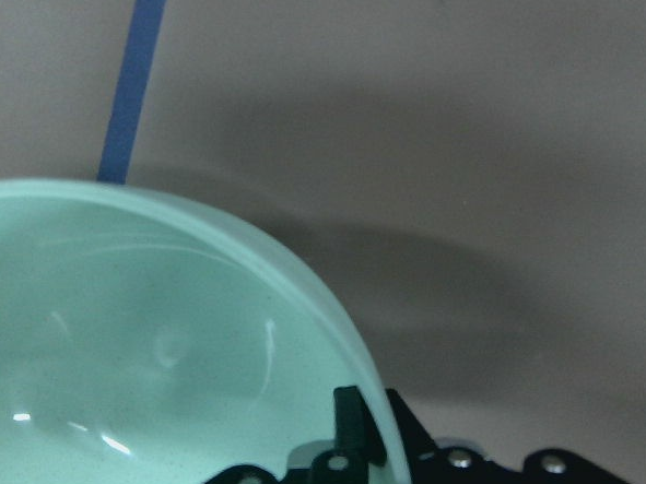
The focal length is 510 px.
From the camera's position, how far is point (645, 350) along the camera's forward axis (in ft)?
0.56

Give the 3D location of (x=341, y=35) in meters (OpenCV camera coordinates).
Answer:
(0.006, -0.066, 0.162)

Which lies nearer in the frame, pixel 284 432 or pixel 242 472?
pixel 242 472

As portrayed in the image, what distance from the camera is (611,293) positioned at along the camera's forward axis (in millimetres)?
170

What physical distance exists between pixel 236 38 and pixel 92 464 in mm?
159

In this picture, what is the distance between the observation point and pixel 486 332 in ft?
0.57

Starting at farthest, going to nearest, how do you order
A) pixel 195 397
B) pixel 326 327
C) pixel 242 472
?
pixel 195 397, pixel 326 327, pixel 242 472

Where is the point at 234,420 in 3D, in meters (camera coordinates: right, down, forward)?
(-0.032, 0.065, 0.185)

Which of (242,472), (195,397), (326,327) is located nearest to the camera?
(242,472)

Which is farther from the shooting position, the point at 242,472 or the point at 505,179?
the point at 505,179

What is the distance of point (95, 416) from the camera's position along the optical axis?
0.615 feet

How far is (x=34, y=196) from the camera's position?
0.511 ft

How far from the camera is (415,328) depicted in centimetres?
17.7

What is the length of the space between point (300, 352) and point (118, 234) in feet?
0.24

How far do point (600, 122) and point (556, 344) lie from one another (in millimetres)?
76

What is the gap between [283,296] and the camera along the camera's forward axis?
0.17 meters

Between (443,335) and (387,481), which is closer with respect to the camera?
(387,481)

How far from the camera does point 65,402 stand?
18.5cm

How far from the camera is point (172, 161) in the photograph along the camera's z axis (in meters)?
0.17

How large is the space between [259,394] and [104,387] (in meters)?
0.06

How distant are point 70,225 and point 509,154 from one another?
5.67 inches

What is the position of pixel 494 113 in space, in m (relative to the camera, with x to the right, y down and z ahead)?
(0.055, -0.042, 0.162)

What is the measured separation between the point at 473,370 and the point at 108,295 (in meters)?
0.13
